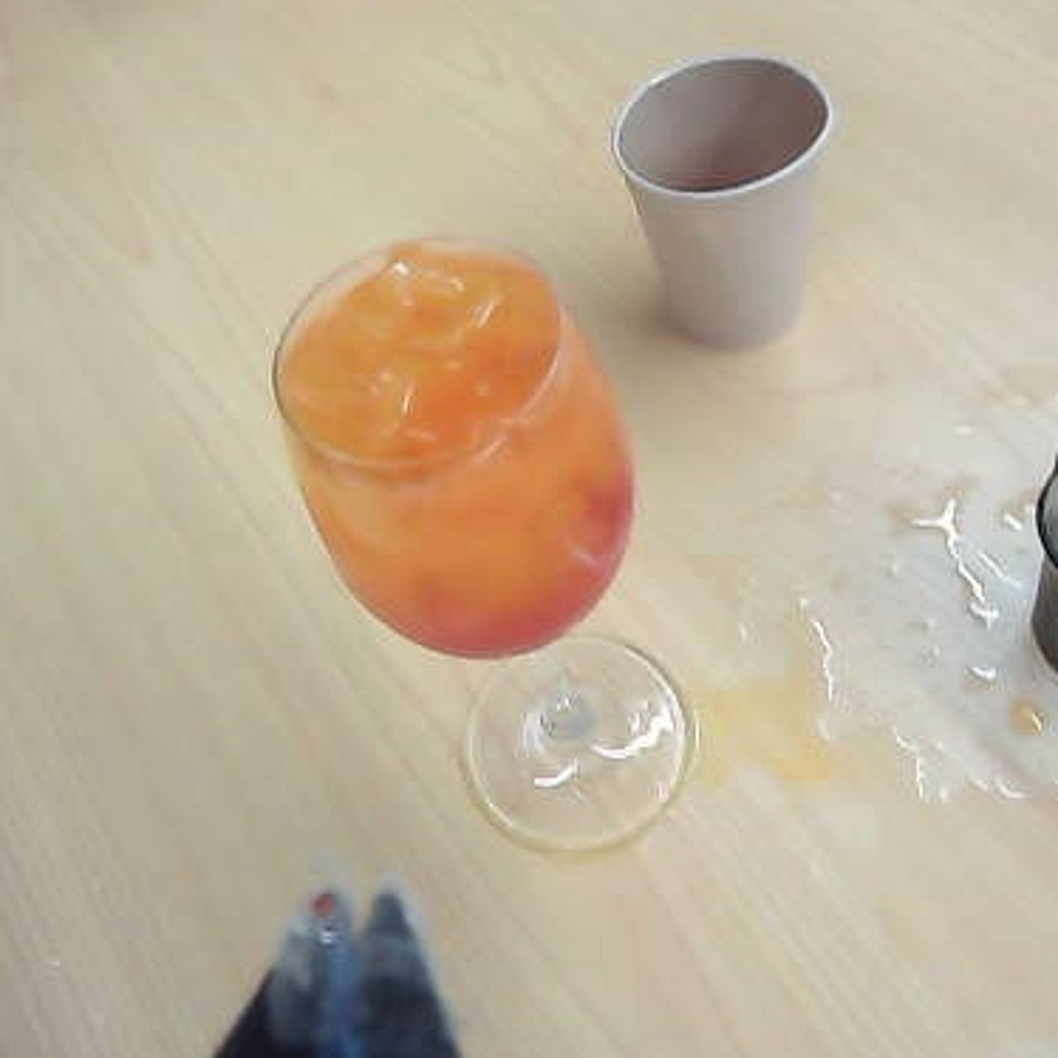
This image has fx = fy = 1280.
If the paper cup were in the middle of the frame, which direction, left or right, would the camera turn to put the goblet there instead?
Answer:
left
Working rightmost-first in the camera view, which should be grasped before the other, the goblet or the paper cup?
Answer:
the paper cup
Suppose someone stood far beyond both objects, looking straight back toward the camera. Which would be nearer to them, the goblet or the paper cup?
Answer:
the paper cup
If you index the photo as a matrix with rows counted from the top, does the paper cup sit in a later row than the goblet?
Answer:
no
